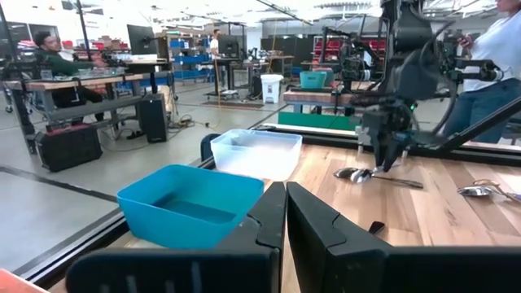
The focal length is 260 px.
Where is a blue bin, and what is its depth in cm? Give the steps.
Location: (312, 77)
Edge pixels: (300, 79), (325, 79)
Size in the image = 325 - 300 = 25 px
Physical size ≈ 17.4 cm
Depth = focal length · physical size / size in the image = 260 · 17.4 / 25 = 181.0 cm
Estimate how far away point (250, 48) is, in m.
5.00
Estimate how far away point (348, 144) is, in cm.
73.7
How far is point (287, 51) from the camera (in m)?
4.86
